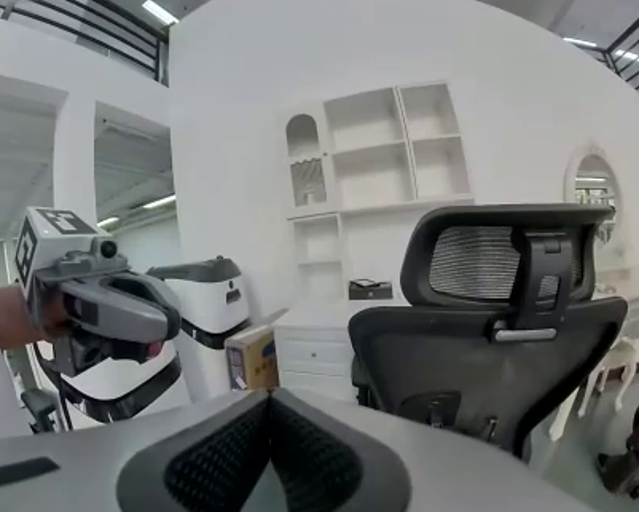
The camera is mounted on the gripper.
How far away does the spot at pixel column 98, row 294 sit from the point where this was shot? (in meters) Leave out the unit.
0.13
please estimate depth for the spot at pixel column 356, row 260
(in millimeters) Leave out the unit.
1434
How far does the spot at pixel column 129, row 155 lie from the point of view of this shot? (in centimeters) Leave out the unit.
227
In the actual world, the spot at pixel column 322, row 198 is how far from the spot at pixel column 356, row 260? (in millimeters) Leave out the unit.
411
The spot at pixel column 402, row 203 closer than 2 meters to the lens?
Yes
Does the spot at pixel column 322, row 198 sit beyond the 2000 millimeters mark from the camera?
No
